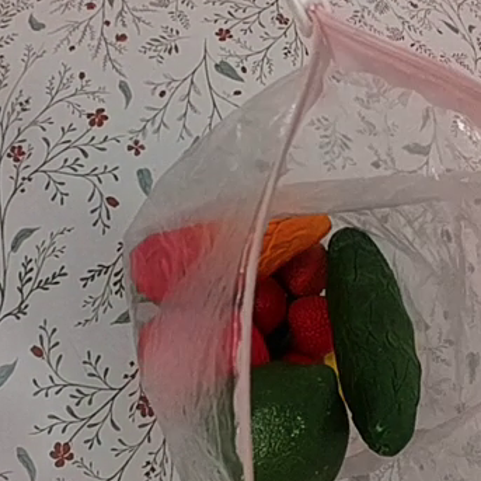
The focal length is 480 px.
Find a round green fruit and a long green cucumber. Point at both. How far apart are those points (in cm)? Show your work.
Round green fruit: pixel (297, 425), depth ≈ 17.6 cm
Long green cucumber: pixel (370, 341), depth ≈ 19.0 cm
Gap in the image plane ≈ 4.4 cm
Depth gap = 19.0 - 17.6 = 1.4 cm
Distance = √(gap in the image plane² + depth gap²) = √(4.4² + 1.4²) = 4.6 cm
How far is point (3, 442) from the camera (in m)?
0.306
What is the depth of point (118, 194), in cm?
37.6
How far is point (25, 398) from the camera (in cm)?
31.9
